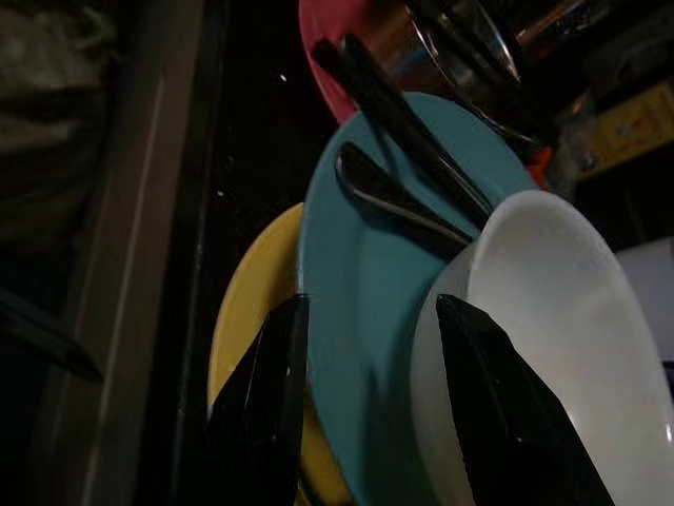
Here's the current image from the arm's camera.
Distance from the white bowl @ <548, 337> to the blue plate @ <369, 306>?

About 0.102 m, straight-line.

Q: distance between the point at <253, 150> and the dark spoon @ <396, 199>?

It's about 0.086 m.

What's the range from the camera to the white bowl @ <548, 337>?

Close to 0.207 m.

which one is more distant the blue plate @ <369, 306> or the point at <222, 82>

The point at <222, 82> sits farther back.

How far is the dark spoon @ <396, 199> from me, looking through this camera?

It's 0.171 m away.

0.23 m: is the point at <256, 253> farther than that from the camera? Return a boolean.

False

Does the point at <433, 78> or the point at <657, 441> sit farther from the camera?

Farther: the point at <433, 78>

